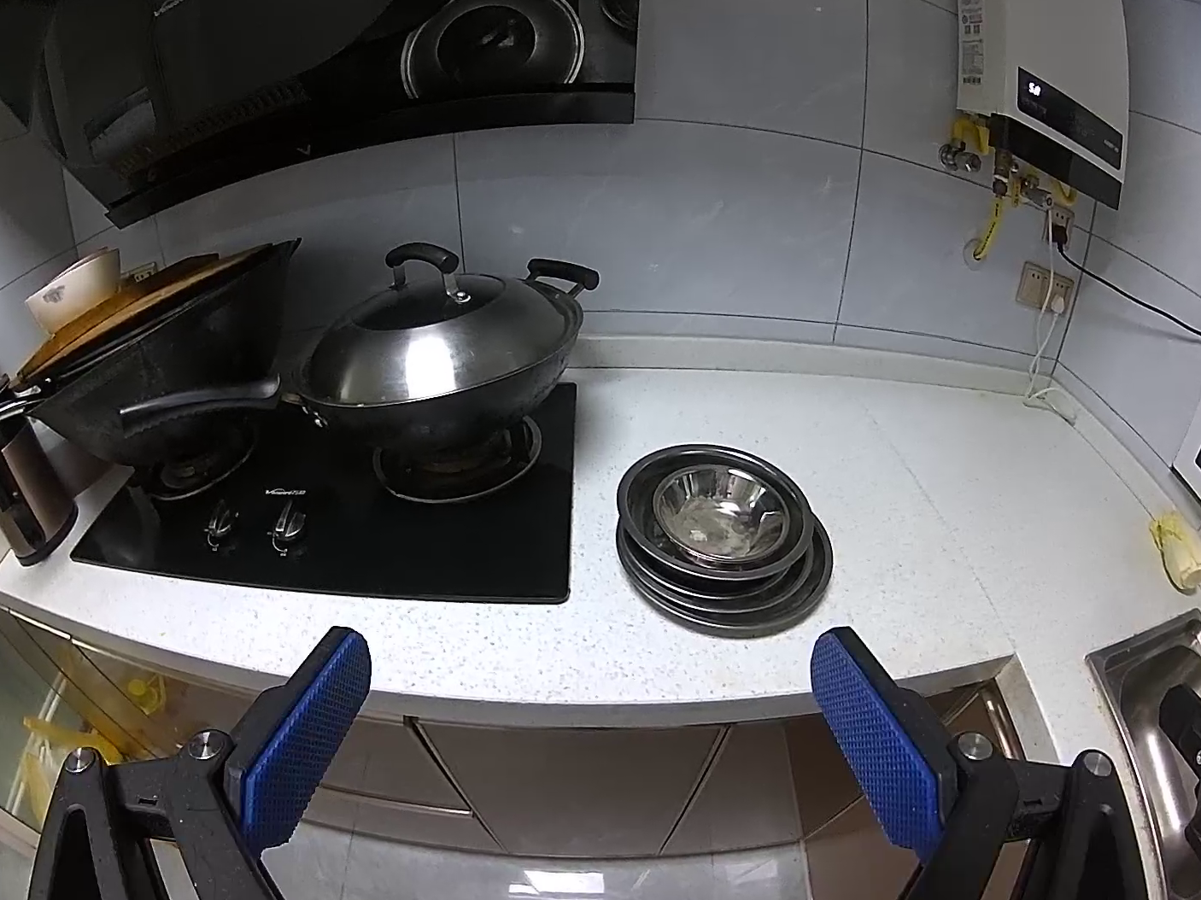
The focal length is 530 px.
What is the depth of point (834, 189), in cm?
63.5
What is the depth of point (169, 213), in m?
0.62
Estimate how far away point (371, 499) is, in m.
0.56
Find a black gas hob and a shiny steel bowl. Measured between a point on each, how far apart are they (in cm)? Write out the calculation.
Black gas hob: at (357, 540), depth ≈ 51.0 cm
Shiny steel bowl: at (727, 517), depth ≈ 51.0 cm
Offset in the image plane ≈ 37.9 cm
Depth offset = 51.0 − 51.0 = 0.0 cm
Distance = √(offset in the image plane² + depth offset²) = √(37.9² + 0.0²) = 37.9 cm
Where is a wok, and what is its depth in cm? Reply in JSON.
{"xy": [219, 336], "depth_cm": 44.9}
